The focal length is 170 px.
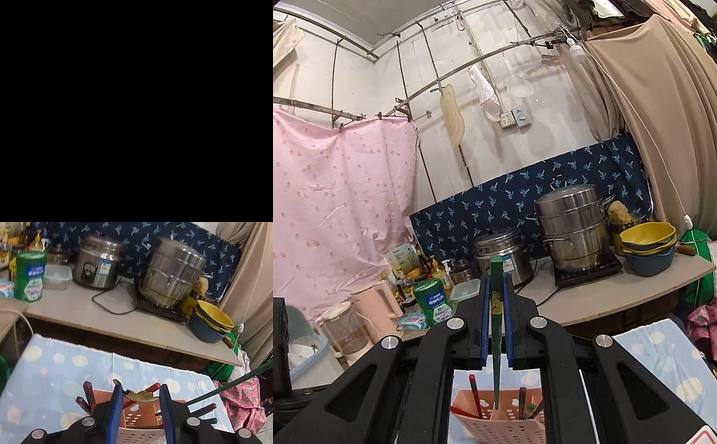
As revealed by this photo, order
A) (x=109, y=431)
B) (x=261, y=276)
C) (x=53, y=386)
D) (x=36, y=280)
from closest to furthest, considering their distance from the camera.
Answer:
1. (x=109, y=431)
2. (x=53, y=386)
3. (x=36, y=280)
4. (x=261, y=276)

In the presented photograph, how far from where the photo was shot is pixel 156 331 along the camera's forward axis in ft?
2.401

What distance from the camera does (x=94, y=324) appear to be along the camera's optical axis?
0.614m

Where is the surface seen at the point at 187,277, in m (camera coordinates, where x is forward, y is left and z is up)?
(0.739, -0.233, 0.258)

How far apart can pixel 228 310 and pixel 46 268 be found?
118.4 centimetres

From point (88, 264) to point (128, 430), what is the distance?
731 millimetres

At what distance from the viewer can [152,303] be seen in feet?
2.728

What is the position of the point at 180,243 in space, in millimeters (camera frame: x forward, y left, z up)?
(690, -198, 413)

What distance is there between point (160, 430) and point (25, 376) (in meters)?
0.343

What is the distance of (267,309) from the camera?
3.362 feet

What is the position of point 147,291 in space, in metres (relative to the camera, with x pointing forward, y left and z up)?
(0.815, -0.056, 0.203)

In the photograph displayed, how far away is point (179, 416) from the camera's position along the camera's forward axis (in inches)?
3.21

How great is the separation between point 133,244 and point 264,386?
1.352 m

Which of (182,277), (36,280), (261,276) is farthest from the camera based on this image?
(261,276)

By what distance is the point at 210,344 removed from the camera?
0.846m

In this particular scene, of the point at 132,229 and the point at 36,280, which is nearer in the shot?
the point at 36,280

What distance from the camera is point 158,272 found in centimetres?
73.7

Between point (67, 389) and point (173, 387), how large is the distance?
1.086 ft

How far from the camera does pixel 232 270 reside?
100.7cm

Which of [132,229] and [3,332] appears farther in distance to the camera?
[132,229]

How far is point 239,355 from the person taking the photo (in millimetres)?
984

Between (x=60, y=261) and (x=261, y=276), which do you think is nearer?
(x=60, y=261)

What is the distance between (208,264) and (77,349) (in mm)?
993
